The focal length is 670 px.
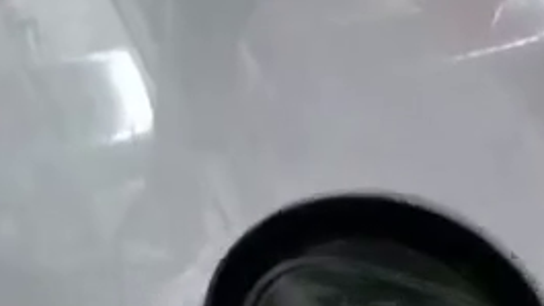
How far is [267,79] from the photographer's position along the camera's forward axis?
0.378m

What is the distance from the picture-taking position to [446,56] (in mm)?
409

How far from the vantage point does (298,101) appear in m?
0.367

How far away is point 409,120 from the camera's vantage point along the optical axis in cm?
36.4

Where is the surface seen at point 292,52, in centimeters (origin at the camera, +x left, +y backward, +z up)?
(-1.3, -39.7, 5.7)

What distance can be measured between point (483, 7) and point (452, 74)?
0.083 metres

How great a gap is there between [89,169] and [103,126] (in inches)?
1.18

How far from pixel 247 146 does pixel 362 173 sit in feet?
0.194

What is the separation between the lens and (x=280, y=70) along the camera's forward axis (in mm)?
383

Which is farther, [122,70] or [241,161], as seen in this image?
[122,70]

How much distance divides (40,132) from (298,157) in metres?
0.126

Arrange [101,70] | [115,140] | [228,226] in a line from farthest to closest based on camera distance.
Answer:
1. [101,70]
2. [115,140]
3. [228,226]

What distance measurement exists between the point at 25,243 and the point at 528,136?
0.263 meters

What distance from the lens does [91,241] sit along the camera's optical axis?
290mm

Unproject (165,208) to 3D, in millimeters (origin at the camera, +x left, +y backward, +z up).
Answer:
(48, -306, -26)

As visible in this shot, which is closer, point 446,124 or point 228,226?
point 228,226

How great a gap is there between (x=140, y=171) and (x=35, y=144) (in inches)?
2.05

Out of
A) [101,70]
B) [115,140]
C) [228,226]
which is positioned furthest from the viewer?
[101,70]

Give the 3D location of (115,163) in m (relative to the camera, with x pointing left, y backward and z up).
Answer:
(0.074, -0.323, -0.006)

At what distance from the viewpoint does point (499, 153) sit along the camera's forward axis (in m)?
0.353

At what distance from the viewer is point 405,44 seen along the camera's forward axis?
16.26 inches

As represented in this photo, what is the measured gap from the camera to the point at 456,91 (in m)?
0.385
